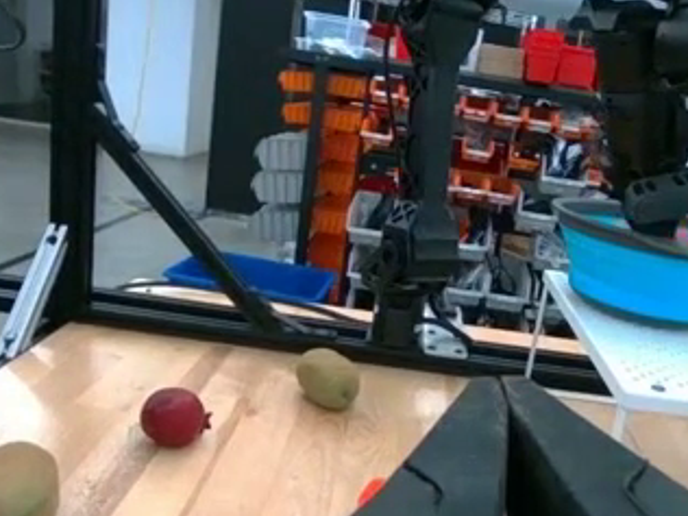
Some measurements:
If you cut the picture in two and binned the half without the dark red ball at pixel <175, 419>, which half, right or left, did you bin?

right

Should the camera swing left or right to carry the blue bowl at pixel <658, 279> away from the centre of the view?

left

